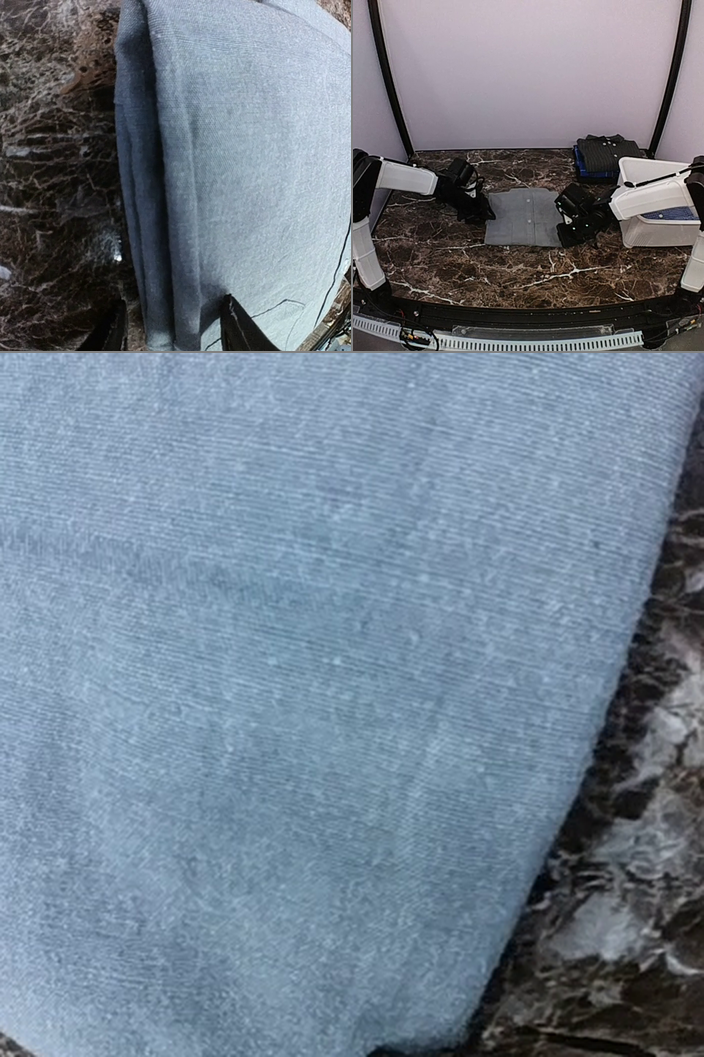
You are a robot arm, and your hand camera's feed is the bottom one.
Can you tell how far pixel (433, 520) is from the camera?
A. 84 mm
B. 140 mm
A
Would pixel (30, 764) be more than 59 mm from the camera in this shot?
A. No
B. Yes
B
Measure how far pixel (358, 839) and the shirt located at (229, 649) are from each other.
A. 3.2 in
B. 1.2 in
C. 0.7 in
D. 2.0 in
B
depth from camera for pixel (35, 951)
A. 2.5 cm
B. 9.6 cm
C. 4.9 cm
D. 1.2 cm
B
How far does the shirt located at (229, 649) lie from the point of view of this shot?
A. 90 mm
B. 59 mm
A
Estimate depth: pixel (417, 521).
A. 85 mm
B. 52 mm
A
